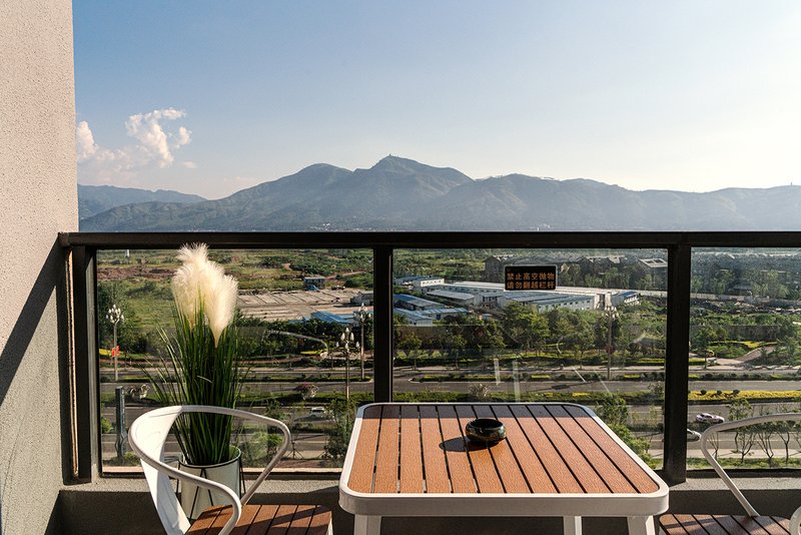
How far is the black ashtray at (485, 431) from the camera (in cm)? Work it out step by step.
Opposite edges: (464, 431), (505, 431)
Real size ≈ 13.0 cm
Size in the image = 505 - 464 = 41 px
Focal length ≈ 600 px
Depth = focal length · real size / size in the image = 600 · 13.0 / 41 = 190.2 cm
